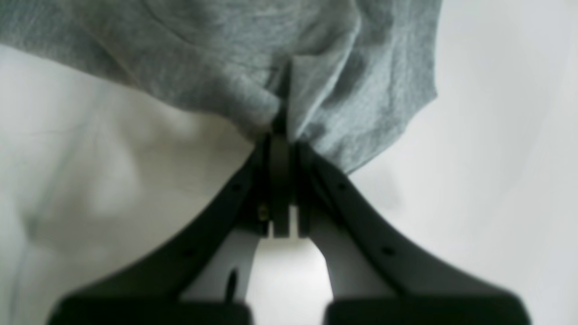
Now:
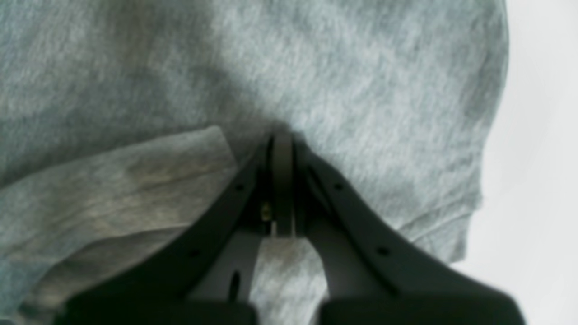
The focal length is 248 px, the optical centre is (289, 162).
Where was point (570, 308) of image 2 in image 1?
out of view
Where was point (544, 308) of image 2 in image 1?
out of view
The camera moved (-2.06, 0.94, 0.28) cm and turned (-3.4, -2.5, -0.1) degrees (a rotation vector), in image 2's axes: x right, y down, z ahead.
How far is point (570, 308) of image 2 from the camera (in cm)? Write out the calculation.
Same point in image 1: out of view, so can't triangulate
Depth ≈ 12.7 cm
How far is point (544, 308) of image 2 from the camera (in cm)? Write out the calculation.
Same point in image 1: out of view, so can't triangulate
Depth ≈ 12.5 cm
